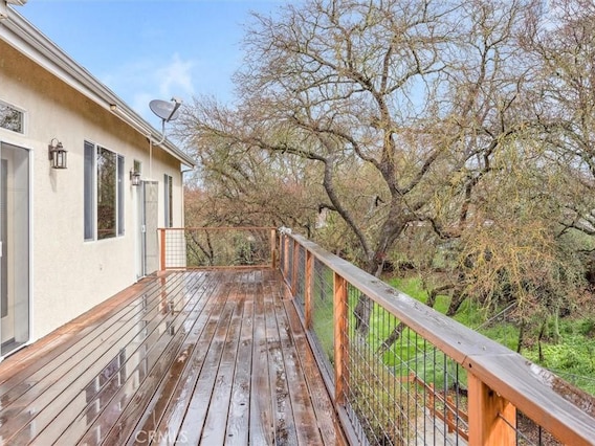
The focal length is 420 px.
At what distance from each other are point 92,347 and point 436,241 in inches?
277

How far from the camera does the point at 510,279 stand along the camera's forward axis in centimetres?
649

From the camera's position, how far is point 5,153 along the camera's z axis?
12.0 feet

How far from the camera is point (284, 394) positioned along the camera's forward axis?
2.75 meters

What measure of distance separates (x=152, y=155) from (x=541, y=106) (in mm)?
6936

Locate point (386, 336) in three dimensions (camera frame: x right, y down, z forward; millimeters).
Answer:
(601, 771, 2827)

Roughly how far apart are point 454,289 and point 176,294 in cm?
573

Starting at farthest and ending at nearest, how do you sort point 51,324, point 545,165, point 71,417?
point 545,165
point 51,324
point 71,417

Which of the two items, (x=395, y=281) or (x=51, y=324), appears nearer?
(x=51, y=324)

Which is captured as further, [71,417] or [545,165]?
[545,165]

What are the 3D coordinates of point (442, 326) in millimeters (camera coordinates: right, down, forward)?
(457, 325, 1306)

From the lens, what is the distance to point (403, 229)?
9.69 m

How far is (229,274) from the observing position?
8459 millimetres

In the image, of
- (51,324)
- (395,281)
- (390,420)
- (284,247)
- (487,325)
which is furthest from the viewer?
(395,281)

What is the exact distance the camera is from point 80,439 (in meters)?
2.24

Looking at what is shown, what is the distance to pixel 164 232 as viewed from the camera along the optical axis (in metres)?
8.66

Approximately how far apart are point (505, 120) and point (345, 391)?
617cm

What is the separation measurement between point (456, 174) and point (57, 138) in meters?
6.02

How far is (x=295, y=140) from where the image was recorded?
939cm

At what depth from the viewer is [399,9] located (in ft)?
26.1

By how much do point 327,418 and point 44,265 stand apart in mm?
3189

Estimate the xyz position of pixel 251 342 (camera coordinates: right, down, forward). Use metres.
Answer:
(-0.42, 1.10, 3.87)

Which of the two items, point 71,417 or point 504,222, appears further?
point 504,222
